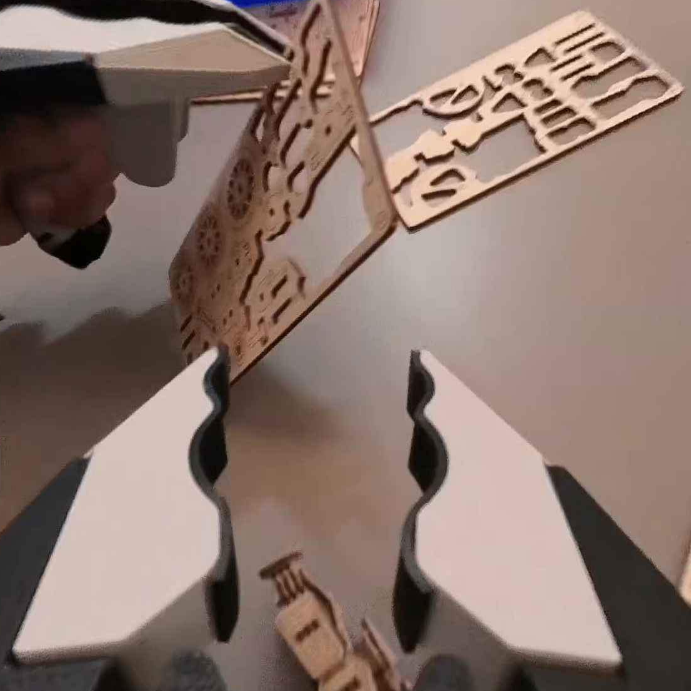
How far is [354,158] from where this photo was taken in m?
0.322

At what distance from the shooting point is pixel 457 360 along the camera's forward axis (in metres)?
0.246

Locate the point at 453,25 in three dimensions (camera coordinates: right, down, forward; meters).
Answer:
(0.071, -0.208, 0.361)

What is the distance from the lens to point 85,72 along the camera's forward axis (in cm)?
16.2

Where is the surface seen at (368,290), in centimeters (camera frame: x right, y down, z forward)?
(1.2, -2.7, 27.4)

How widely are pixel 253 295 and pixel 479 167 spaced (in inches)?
6.64

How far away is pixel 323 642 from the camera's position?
0.507ft

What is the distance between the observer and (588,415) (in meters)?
0.223

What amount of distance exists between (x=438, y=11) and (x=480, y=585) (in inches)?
15.74

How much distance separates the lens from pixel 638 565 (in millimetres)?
72

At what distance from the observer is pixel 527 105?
0.310 m

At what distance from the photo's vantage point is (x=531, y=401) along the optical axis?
0.230m

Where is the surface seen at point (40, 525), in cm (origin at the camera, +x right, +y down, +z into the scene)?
(-4.7, 2.8, 7.4)

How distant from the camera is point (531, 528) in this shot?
0.254ft

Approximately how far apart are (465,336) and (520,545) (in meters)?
0.183
